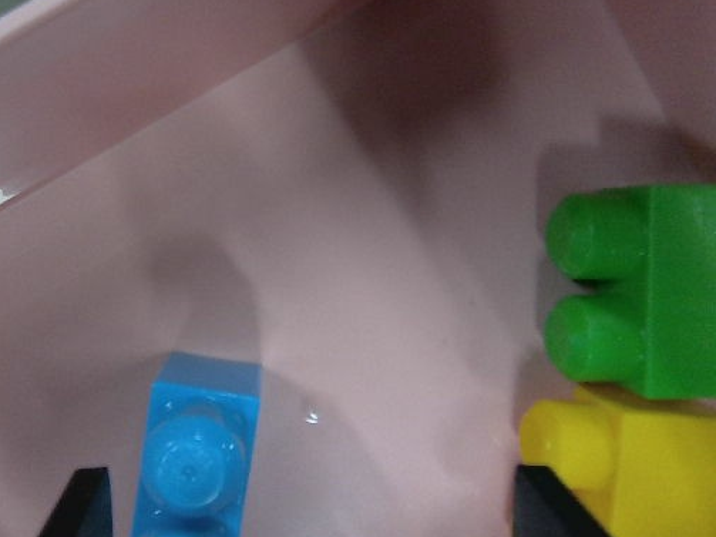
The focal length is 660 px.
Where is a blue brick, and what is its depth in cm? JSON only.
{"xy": [205, 400], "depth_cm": 19.5}
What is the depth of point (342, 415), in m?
0.23
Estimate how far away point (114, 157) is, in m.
0.23
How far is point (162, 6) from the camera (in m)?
0.14
